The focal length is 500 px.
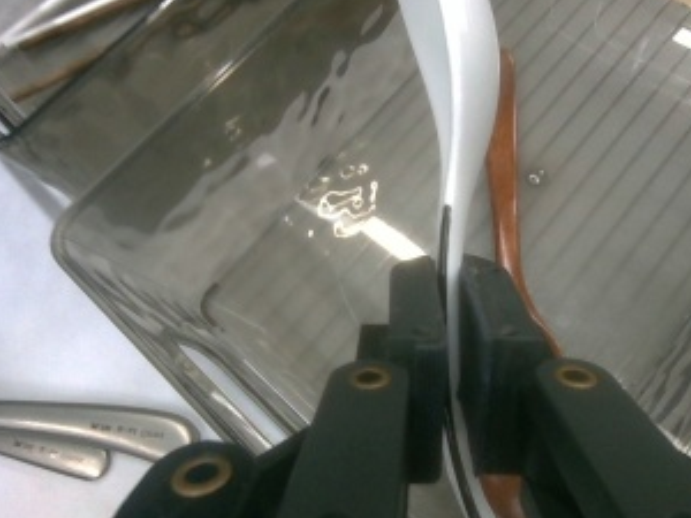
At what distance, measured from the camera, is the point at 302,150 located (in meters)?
0.201

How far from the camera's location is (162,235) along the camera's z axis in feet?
0.561

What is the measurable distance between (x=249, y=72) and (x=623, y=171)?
14.4 centimetres

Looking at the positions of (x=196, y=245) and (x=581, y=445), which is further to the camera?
(x=196, y=245)

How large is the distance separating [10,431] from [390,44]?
21.3cm

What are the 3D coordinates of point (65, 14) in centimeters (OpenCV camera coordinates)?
(-14.3, -12.6, 27.5)

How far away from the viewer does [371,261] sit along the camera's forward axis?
0.198m

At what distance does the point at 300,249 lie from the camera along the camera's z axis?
20.7 centimetres

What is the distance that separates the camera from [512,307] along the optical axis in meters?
0.082

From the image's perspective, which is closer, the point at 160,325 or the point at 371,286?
the point at 160,325

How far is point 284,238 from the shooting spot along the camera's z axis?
0.210 meters

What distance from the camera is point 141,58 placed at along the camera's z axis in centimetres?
16.7

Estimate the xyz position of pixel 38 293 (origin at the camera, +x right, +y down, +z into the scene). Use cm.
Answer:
(-13.2, 1.5, 23.0)

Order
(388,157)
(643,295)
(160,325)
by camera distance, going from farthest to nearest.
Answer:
(388,157) → (643,295) → (160,325)

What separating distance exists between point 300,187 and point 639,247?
13.6 centimetres

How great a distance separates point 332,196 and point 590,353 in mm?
118

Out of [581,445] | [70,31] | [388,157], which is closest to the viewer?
[581,445]

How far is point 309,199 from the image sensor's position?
214 millimetres

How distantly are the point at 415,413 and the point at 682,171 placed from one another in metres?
0.171

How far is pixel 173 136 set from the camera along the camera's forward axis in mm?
152

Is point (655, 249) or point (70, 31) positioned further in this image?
point (70, 31)

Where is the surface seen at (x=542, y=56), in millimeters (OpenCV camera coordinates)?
(86, -89, 212)

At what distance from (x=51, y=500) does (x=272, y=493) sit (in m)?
0.179
